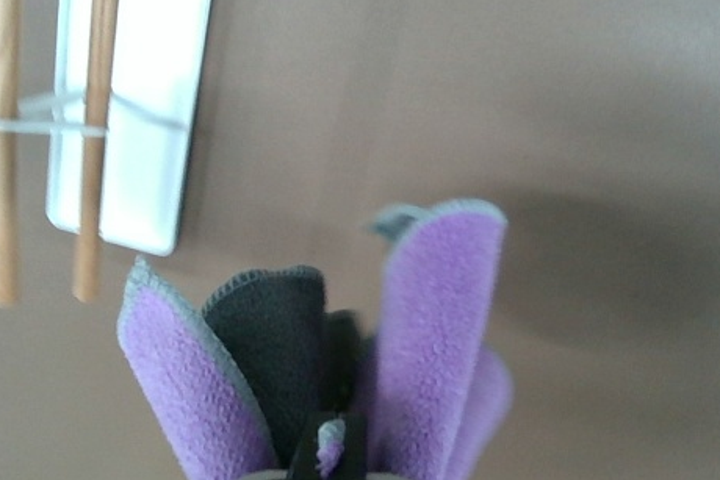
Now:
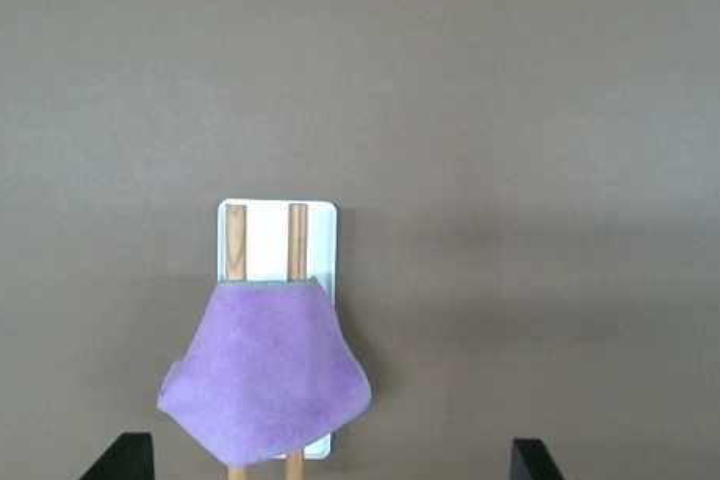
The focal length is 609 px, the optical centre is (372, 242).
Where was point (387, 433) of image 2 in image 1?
[239, 245]
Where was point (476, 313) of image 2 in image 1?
[367, 132]
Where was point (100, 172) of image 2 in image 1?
out of view
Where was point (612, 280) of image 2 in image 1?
[547, 133]
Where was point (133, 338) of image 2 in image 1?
out of view
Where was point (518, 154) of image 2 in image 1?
out of view
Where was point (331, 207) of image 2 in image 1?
out of view
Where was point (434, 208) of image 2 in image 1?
out of view
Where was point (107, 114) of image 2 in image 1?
out of view
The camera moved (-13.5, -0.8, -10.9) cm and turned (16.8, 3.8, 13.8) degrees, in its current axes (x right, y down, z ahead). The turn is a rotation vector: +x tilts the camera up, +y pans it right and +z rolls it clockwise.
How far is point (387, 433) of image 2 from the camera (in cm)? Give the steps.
Match in image 1: (239, 245)
Lens distortion: small
Corrected for the turn = (239, 245) rotated by (-16.8, -3.8, -13.8) degrees = (215, 469)
Parallax in x = 215 - 387 = -172 px
Pixels from centre = 215 - 372 = -157 px
Depth = (focal length × move right - pixels from centre × move ahead) / parallax = (609 × (-13.5) - (-157) × (-10.9)) / (-172) = (-8221.5 - 1711.3) / (-172) = -9932.8 / (-172) = 57.7 cm
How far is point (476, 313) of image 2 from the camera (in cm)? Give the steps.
Match in image 1: (367, 132)
Lens distortion: small
Corrected for the turn = (367, 132) rotated by (-16.8, -3.8, -13.8) degrees = (322, 320)
Parallax in x = 322 - 476 = -154 px
Pixels from centre = 322 - 372 = -50 px
Depth = (focal length × move right - pixels from centre × move ahead) / parallax = (609 × (-13.5) - (-50) × (-10.9)) / (-154) = (-8221.5 - 545) / (-154) = -8766.5 / (-154) = 56.9 cm
